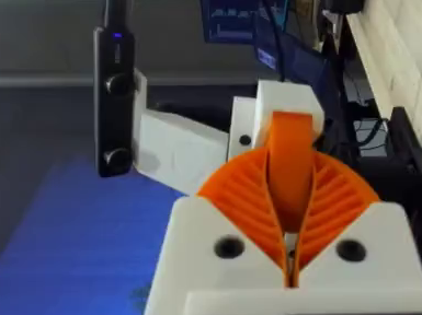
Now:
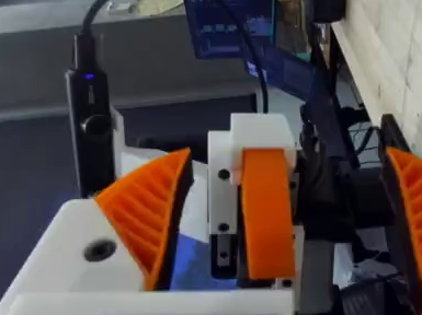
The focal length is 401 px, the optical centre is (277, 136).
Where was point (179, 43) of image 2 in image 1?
[187, 25]
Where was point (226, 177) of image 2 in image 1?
[247, 143]
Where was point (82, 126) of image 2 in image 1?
[106, 84]
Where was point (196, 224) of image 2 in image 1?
hidden
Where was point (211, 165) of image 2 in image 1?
[233, 131]
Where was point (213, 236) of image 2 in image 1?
hidden
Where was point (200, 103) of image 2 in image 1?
[202, 87]
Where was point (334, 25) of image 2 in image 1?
[350, 17]
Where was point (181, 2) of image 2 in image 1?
out of view
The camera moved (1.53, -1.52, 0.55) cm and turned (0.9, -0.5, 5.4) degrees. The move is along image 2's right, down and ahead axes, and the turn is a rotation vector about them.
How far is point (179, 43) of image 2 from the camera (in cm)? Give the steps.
Match in image 1: (187, 25)
Lens distortion: small
Without the rotation = (187, 25) rotated by (-0.9, 0.5, -5.4) degrees = (181, 41)
Disparity in x = 181 - 179 = 2 px, too small to triangulate
Depth ≈ 278.6 cm
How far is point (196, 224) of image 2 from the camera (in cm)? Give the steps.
Match in image 1: hidden, so can't triangulate
Depth ≈ 30.7 cm
